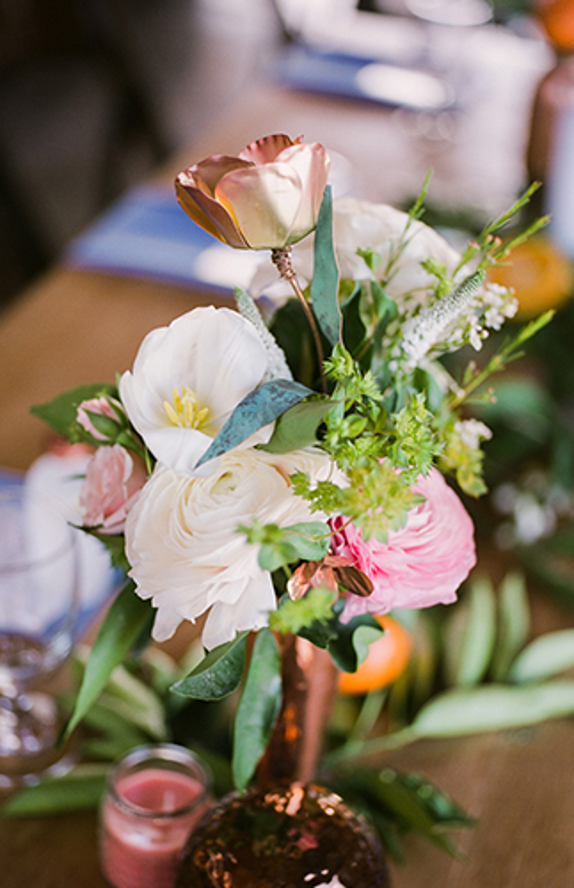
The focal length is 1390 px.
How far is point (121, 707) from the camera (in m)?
0.95
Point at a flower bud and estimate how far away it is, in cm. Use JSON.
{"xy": [258, 192], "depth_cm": 59.4}
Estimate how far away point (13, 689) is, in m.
0.98
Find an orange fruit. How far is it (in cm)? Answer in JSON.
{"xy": [381, 659], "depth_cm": 99.3}
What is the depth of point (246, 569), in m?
0.61
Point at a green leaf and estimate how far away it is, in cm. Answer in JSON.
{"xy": [256, 709], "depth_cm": 71.6}
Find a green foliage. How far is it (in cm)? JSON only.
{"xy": [326, 274], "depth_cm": 65.2}
